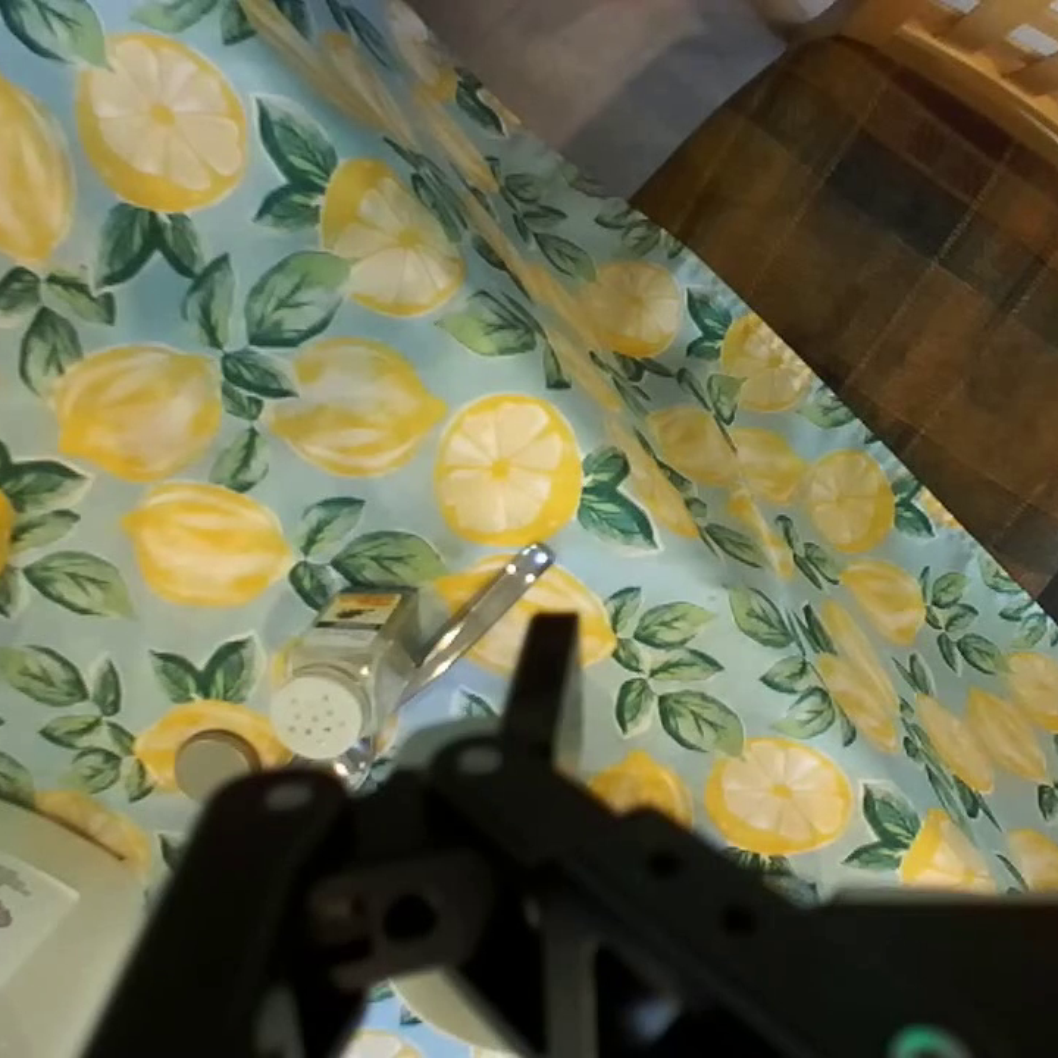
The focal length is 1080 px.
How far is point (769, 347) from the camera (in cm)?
79.4
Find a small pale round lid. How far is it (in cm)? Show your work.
Position in the image: (319, 703)
Edge pixels: (288, 682), (352, 746)
Size in pixels = √((352 − 288)² + (746 − 682)²) = 91 px
Actual size ≈ 3.8 cm
Depth = focal length × actual size ÷ size in pixels = 1080 × 3.8 ÷ 91 = 45.1 cm
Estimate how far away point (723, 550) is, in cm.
57.8
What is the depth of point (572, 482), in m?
0.53
